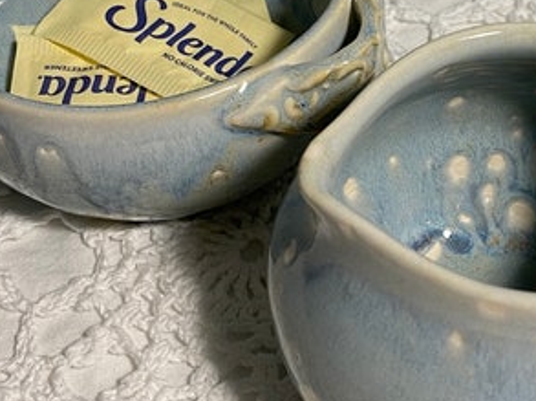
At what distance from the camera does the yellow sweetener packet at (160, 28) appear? The yellow sweetener packet at (160, 28) sits about 55.1 centimeters away.
